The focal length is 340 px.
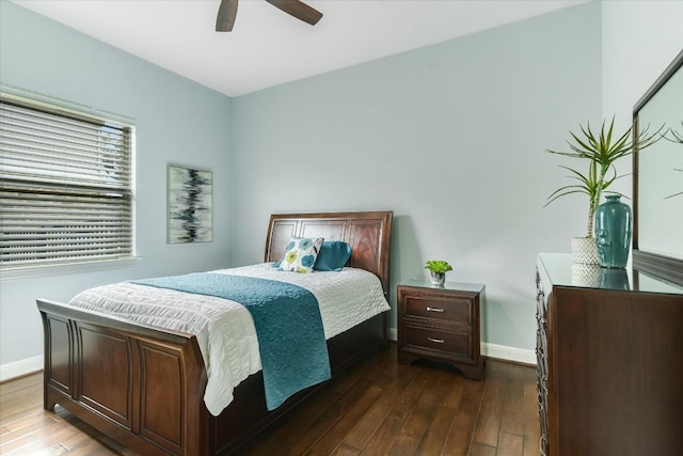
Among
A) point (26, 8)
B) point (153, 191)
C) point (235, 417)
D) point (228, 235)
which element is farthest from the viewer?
point (228, 235)

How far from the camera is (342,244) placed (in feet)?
11.0

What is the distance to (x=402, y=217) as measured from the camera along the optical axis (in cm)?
340

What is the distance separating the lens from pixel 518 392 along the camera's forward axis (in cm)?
241

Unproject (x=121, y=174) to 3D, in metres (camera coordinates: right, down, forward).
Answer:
(-2.20, -0.53, 3.39)

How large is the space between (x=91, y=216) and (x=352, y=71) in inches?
117

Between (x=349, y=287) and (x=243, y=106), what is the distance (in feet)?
10.2

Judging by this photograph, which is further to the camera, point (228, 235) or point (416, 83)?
point (228, 235)

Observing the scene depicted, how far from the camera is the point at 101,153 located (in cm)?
323

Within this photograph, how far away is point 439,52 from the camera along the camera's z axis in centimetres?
325

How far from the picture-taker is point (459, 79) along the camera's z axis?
3.15 m

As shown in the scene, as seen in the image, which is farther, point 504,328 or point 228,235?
point 228,235

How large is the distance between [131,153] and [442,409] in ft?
11.9

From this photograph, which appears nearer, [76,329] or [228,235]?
[76,329]

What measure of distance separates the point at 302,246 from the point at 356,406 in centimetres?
151

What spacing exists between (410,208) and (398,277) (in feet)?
2.29

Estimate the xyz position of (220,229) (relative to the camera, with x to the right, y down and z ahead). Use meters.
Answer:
(-1.60, 0.01, 4.49)

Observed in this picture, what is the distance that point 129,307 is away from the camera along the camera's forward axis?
6.10 feet

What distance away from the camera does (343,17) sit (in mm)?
2846

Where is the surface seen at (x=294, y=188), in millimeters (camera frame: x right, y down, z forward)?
(-575, -478, 4113)

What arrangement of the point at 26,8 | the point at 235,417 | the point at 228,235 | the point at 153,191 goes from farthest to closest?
the point at 228,235 > the point at 153,191 > the point at 26,8 > the point at 235,417

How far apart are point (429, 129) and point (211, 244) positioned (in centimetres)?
297

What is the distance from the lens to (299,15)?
2.42 meters
